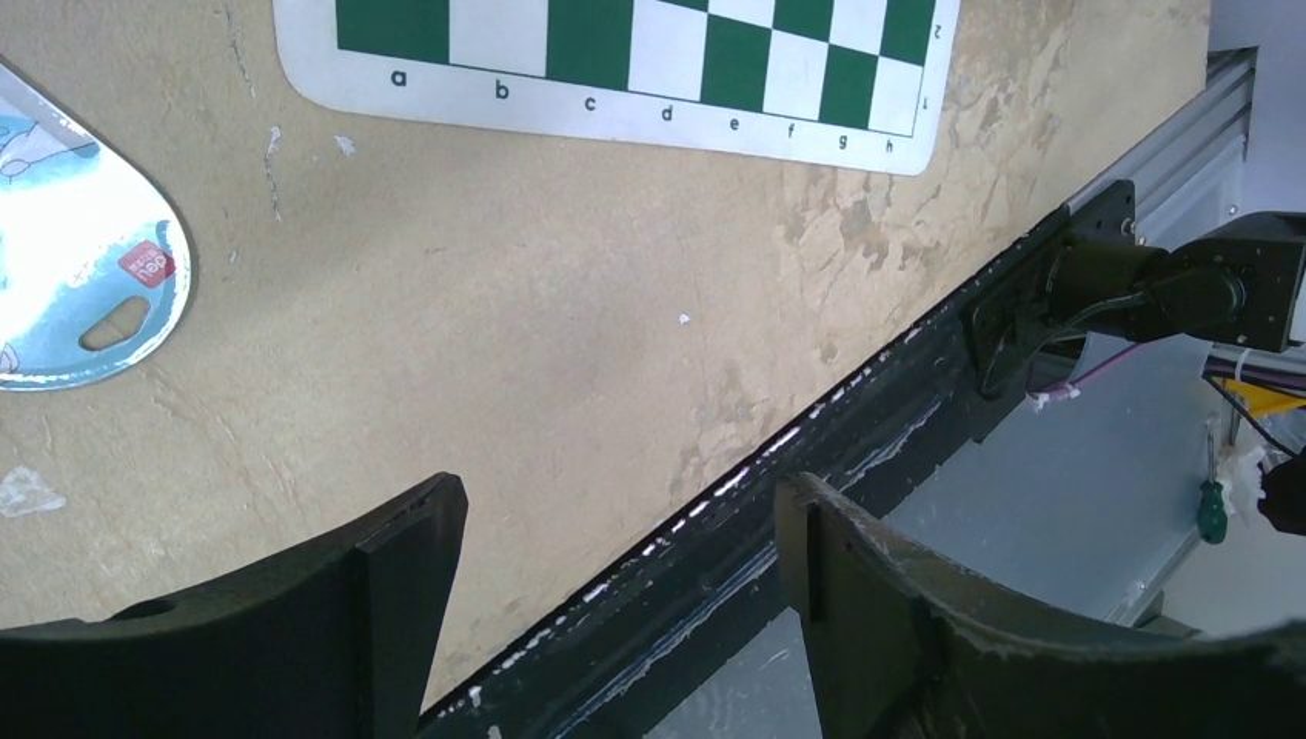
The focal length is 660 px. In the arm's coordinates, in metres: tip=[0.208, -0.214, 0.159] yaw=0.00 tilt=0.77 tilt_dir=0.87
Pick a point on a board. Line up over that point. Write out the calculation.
Board: at (800, 80)
Going straight down, the gripper lands at: (450, 352)
Gap right in the image ≈ 0.176 m
Gap up in the image ≈ 0.117 m
Image right, in the arm's axes = (cos(yaw), sin(yaw)) = (cos(0.00), sin(0.00)) = (1.000, 0.000)
Image up, in the arm's axes = (-sin(yaw), cos(yaw)) = (0.000, 1.000)
Move = gap right × image right + gap up × image up = 0.176 × (1.000, 0.000) + 0.117 × (0.000, 1.000) = (0.176, 0.117) m
Goal = tip + move = (0.208, -0.214) + (0.176, 0.117) = (0.384, -0.097) m
Distance to move = √(0.176² + 0.117²) = 0.211 m
Lined up to begin with (within 0.02 m)? 0.211 ≥ 0.02, so no
